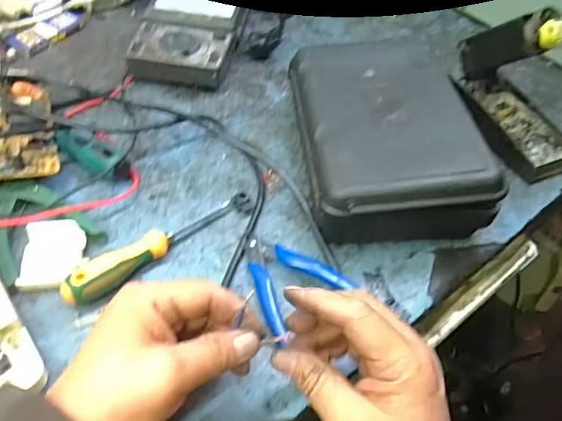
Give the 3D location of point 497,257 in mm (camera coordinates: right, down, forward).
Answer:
(214, 47, 494)

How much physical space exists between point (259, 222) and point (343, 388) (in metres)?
0.204

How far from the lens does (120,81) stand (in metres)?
0.587

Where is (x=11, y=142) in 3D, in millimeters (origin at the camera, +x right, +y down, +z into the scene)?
(-248, -63, 460)

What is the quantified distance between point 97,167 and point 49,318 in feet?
0.490

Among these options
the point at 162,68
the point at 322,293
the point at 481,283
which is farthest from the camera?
the point at 162,68

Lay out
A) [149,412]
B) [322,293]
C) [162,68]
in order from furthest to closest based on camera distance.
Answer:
[162,68]
[322,293]
[149,412]

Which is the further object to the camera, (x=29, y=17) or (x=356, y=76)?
(x=29, y=17)

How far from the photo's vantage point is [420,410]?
27.5 cm

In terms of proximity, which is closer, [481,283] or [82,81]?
[481,283]

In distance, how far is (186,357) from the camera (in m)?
0.282

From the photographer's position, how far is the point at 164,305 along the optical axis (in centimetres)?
29.6

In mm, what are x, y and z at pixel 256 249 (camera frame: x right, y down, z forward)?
(-21, 34, 434)

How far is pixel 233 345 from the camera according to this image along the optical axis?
1.007 ft

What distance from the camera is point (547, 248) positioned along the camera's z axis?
122.2 centimetres

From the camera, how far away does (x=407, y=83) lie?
0.502 meters

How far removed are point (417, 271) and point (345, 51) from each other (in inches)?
9.89

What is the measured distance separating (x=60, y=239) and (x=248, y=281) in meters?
0.162

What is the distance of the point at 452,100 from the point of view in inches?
18.98

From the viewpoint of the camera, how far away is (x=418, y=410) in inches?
10.83

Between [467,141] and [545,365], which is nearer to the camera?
[467,141]

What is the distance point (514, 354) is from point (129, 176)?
1138 mm

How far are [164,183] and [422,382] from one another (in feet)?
1.021
